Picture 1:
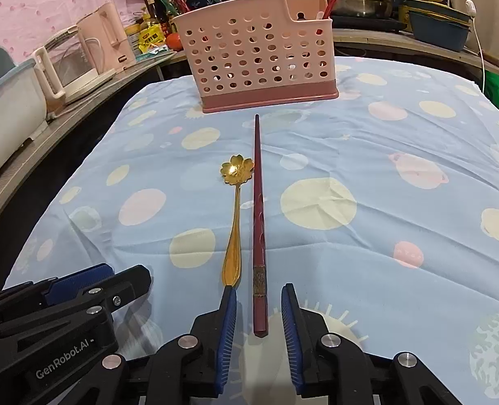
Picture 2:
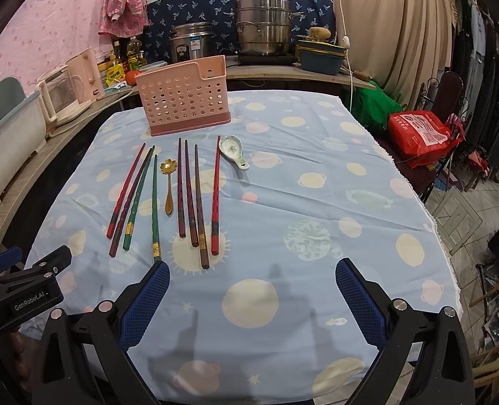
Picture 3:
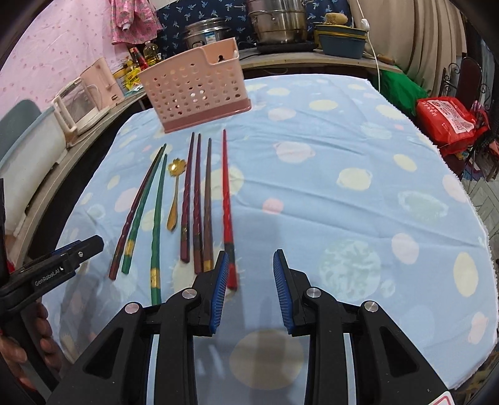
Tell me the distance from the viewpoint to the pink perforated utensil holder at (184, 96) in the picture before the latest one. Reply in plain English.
358 millimetres or so.
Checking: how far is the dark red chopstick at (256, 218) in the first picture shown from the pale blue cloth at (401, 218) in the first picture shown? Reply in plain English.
That's roughly 98 millimetres.
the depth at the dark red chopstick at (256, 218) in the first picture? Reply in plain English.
The depth is 172 millimetres.
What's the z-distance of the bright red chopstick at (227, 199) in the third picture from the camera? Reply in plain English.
Close to 195 millimetres.
